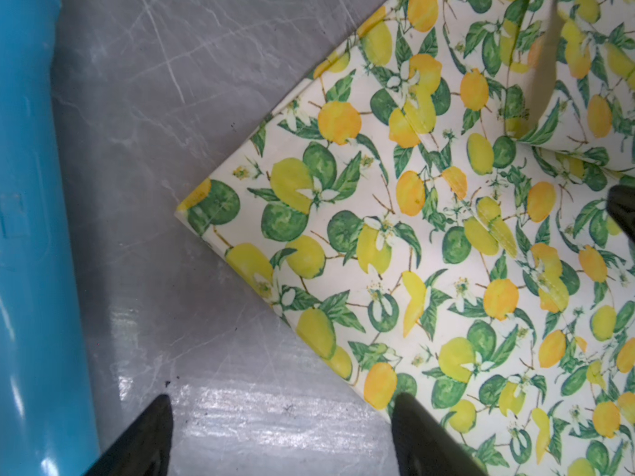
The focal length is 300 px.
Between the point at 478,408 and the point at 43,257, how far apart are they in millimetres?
226

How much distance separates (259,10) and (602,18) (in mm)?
222

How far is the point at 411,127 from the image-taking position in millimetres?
176

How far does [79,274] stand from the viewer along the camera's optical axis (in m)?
0.12

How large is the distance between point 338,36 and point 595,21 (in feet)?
0.57

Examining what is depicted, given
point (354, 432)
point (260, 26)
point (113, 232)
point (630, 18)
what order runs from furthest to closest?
point (630, 18) > point (354, 432) > point (260, 26) > point (113, 232)

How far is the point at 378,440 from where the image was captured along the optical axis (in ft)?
0.58

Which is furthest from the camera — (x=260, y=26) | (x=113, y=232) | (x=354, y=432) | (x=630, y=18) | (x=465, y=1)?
(x=630, y=18)

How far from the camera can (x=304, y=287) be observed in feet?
0.48

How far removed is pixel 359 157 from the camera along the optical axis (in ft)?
0.54

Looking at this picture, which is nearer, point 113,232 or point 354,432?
point 113,232

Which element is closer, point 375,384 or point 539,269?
point 375,384

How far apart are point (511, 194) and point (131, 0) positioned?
0.747 feet

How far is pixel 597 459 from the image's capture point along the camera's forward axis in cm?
22.2

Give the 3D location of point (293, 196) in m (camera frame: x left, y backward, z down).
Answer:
(0.013, -0.149, -0.019)

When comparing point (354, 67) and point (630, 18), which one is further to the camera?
point (630, 18)

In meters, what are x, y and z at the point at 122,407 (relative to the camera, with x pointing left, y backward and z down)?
(0.088, -0.129, 0.072)

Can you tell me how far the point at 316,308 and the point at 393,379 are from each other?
2.23 inches

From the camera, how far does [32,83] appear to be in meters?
0.10

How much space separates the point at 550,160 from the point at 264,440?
23.6cm

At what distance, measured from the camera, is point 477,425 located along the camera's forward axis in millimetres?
189

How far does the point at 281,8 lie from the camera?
154 mm

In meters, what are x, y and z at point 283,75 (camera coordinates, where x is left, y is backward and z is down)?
(0.018, -0.155, -0.078)
